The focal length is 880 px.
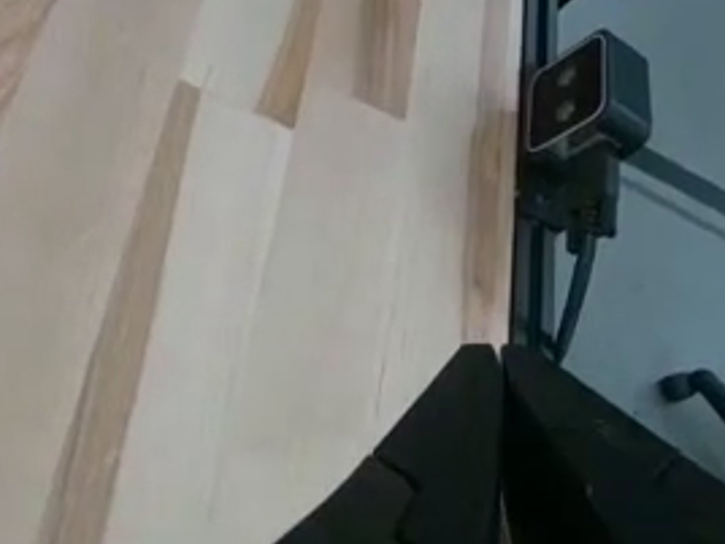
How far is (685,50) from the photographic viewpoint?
195.2cm

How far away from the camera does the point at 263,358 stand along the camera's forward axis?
0.277m

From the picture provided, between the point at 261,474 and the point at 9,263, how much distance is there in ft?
0.305

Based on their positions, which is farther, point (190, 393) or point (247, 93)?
point (247, 93)

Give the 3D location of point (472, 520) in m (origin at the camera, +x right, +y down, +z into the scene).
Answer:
(0.008, 0.018, 0.064)

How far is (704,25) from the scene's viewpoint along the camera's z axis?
80.14 inches

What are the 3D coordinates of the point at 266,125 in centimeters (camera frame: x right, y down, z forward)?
(-3.3, -5.2, 31.2)

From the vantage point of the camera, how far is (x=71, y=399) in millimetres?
245

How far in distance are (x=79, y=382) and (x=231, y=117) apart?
4.20 inches

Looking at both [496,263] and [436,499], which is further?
[496,263]

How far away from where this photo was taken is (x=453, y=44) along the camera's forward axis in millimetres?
377

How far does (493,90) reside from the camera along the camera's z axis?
379 millimetres

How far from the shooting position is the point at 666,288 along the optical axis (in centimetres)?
160.4

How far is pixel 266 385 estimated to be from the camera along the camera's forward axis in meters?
0.274

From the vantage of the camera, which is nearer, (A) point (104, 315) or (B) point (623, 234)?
(A) point (104, 315)

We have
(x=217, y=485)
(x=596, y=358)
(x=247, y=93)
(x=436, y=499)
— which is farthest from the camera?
(x=596, y=358)

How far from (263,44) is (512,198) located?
0.118m

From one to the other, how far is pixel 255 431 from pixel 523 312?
12.3 centimetres

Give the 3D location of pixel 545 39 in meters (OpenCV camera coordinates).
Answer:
(0.088, -0.112, 0.412)

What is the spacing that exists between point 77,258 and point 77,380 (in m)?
0.036

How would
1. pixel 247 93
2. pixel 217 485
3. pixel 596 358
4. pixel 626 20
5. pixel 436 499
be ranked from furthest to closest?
pixel 626 20, pixel 596 358, pixel 247 93, pixel 217 485, pixel 436 499

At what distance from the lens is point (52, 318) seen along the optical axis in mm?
250
